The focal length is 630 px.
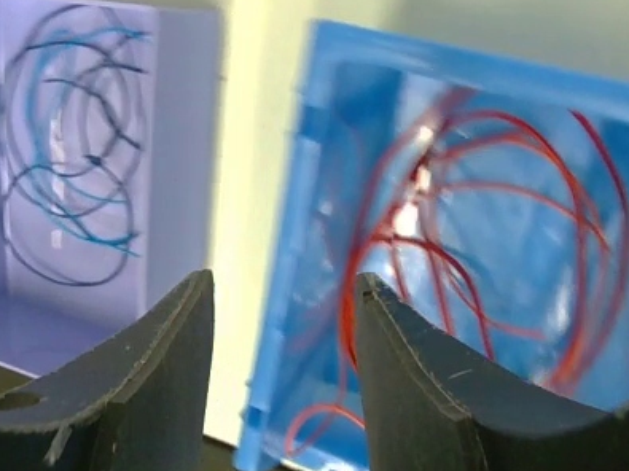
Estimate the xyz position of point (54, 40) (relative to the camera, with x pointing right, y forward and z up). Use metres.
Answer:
(-0.162, 0.375, 0.121)

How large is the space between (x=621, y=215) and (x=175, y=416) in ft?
0.88

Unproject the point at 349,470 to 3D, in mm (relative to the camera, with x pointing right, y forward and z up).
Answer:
(18, 339, -126)

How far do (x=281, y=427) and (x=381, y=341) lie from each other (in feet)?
0.71

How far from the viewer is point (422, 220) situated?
0.34 m

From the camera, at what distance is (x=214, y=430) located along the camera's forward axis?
0.44 m

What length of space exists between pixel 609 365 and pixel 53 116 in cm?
34.9

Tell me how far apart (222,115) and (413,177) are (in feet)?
0.38

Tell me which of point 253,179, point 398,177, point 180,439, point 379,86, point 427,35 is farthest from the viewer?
point 253,179

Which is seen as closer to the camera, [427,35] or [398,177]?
[427,35]

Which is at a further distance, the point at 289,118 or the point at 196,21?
the point at 289,118

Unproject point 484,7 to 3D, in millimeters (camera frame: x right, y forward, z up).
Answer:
(82, 299, 110)

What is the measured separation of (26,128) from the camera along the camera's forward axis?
1.320 feet

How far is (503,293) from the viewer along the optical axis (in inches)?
13.36

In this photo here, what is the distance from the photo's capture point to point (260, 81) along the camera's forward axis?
1.136ft

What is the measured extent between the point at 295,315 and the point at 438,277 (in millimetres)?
108

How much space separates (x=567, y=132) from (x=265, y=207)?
0.554 feet

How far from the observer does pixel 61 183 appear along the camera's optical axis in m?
0.41

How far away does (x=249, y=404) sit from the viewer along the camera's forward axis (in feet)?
0.91

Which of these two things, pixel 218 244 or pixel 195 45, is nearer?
pixel 195 45

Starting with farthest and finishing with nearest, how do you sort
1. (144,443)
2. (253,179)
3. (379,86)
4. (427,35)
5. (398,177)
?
1. (253,179)
2. (398,177)
3. (427,35)
4. (379,86)
5. (144,443)

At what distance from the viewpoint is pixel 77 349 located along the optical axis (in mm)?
409

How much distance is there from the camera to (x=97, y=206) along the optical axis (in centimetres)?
40.2
